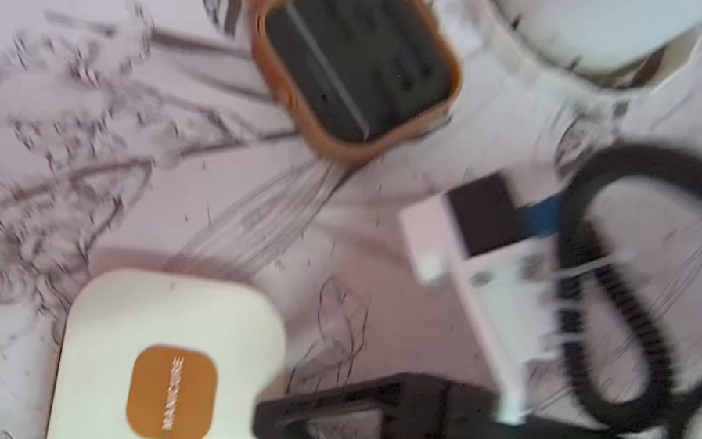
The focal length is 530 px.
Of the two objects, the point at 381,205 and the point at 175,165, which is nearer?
the point at 175,165

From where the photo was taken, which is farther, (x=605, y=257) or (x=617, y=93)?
(x=617, y=93)

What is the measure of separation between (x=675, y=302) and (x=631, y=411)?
0.20 meters

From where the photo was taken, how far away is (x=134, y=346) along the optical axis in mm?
249

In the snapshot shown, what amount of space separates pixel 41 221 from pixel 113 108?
7.3cm

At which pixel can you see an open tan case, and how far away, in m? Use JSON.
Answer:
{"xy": [356, 55], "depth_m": 0.331}

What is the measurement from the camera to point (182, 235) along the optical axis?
27.6 cm

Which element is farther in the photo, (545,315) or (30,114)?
(30,114)

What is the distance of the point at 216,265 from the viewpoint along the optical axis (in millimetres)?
278

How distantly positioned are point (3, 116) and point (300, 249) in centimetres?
17.8

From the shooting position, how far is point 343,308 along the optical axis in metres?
0.30

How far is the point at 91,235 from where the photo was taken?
0.847ft

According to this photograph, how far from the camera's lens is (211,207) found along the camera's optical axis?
28.6 cm

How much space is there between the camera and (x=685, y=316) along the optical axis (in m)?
0.37

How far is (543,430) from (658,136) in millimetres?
268

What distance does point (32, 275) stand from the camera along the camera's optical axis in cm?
24.2

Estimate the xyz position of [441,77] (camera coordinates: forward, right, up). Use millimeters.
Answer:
(347, 50, 80)

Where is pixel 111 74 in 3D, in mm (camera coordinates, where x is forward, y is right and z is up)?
(288, -139, 79)
